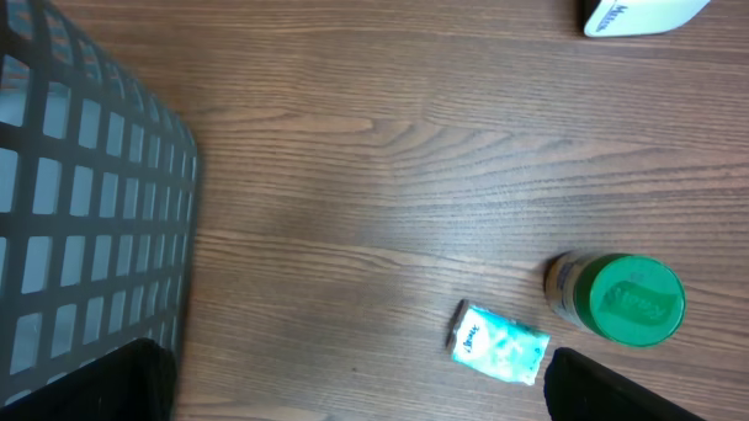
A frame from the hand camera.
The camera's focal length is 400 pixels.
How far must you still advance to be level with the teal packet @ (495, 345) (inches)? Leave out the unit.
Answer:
7.5
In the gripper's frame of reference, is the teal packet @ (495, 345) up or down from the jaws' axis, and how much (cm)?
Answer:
17.3 down
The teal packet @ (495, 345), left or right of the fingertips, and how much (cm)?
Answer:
12.0 to the right
